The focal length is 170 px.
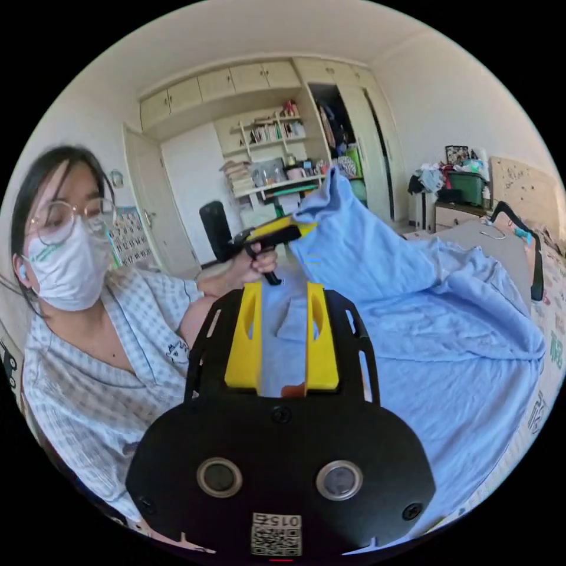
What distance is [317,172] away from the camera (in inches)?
68.54

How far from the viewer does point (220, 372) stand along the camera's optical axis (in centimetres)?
6.2

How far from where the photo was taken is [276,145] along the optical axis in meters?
1.84

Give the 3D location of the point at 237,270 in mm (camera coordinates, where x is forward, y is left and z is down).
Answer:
(341, 94, -33)

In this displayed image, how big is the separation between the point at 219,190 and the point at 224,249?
2235mm

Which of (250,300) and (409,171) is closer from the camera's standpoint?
(250,300)

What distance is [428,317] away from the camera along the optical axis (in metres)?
0.20

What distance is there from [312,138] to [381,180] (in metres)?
1.06

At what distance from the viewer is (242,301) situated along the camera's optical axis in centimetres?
9.8

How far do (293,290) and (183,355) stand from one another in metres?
0.29

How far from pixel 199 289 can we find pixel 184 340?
13.3 cm

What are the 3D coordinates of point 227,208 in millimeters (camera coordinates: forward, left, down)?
(2118, 771, -1090)

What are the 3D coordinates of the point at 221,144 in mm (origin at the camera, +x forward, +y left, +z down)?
(1735, 851, -1982)

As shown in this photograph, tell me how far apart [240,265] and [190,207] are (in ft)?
7.67

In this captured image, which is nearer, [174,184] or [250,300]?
[250,300]

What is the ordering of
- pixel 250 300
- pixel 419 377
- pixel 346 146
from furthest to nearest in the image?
pixel 346 146 > pixel 419 377 > pixel 250 300

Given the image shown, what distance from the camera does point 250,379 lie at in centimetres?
6.0

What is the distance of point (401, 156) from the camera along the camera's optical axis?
5.053ft

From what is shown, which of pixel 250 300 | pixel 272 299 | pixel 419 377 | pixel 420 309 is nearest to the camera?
pixel 250 300

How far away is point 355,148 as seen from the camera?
154.1 centimetres

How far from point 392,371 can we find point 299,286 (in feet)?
0.83

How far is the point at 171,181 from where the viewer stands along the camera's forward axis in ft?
5.83
